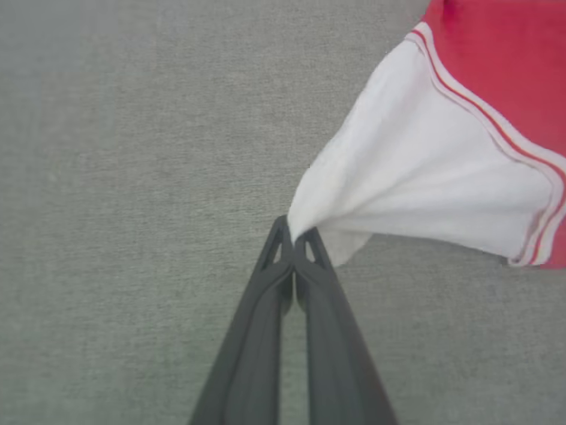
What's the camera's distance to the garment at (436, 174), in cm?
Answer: 14.0 cm.
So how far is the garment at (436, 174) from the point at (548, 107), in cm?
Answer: 9.3 cm.
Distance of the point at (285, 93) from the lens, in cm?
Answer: 18.1 cm.
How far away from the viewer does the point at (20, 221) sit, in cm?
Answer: 17.5 cm.
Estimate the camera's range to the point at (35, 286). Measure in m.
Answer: 0.162 m.
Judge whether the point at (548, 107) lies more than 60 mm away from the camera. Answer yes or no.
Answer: Yes.
